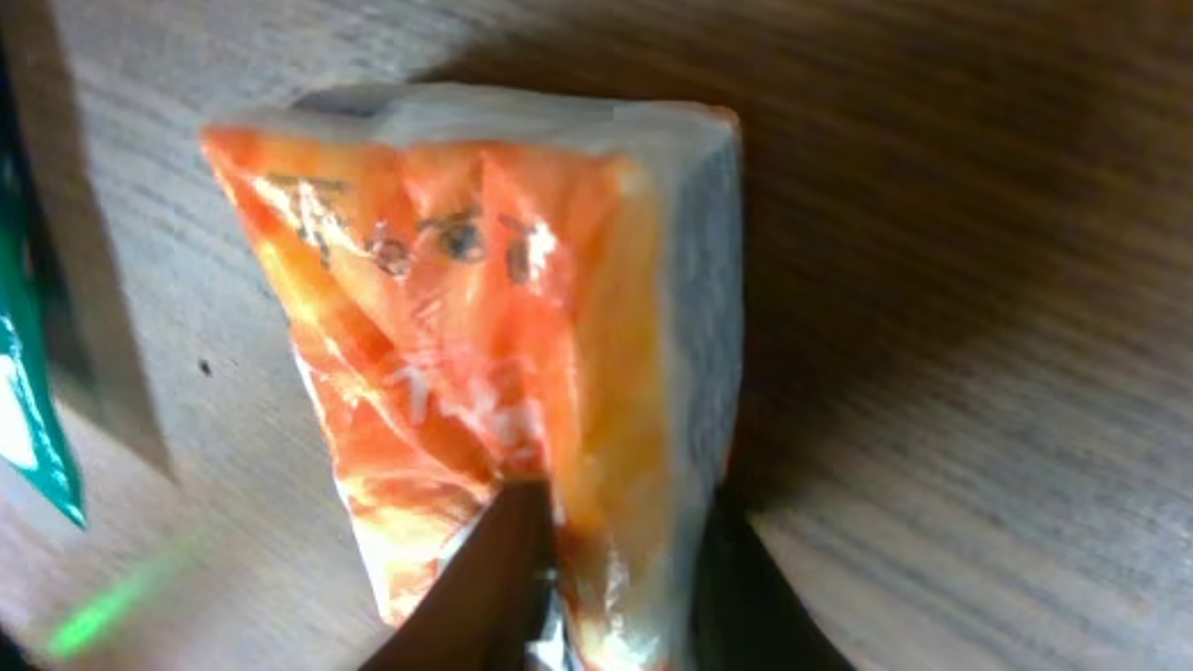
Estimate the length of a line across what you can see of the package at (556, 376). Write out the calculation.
Actual size ≈ 5.1 cm
Endpoints: (305, 376), (738, 376)
Size in the image = 738 - 305 = 433 px
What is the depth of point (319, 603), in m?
0.167
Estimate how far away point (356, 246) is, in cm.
7.7
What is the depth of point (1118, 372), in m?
0.067
